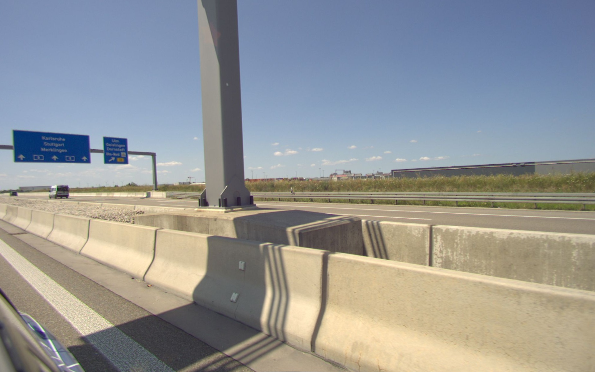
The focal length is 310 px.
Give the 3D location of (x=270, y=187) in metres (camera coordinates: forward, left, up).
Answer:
(35.77, 2.59, -0.24)

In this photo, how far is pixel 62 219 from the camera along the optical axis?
9014mm

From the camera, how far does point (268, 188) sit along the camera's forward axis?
3595 centimetres

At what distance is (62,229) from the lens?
9.04 meters

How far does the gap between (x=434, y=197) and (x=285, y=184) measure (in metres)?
17.4

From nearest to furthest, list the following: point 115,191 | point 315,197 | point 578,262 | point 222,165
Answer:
point 578,262 < point 222,165 < point 315,197 < point 115,191

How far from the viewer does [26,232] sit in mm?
11521

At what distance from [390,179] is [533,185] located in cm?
972

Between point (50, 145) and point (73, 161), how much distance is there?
11.0ft

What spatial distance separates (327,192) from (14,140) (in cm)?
4211

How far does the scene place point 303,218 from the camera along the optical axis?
15.1 feet

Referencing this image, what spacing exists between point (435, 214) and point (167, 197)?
40.9 metres

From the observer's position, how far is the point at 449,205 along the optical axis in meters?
20.4

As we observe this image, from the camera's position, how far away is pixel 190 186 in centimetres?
4974

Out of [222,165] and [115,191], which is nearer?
[222,165]

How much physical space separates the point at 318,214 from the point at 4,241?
1023 centimetres

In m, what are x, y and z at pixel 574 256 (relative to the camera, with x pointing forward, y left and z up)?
(3.51, -3.20, -0.79)

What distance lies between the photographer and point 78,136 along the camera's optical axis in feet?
152

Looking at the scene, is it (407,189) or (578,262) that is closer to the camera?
(578,262)

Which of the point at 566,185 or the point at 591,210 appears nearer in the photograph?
the point at 591,210

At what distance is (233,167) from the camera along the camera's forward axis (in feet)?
18.7

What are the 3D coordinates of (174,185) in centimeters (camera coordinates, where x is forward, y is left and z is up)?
(5297, 2026, -5)

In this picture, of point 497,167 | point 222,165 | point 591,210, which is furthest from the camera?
point 497,167
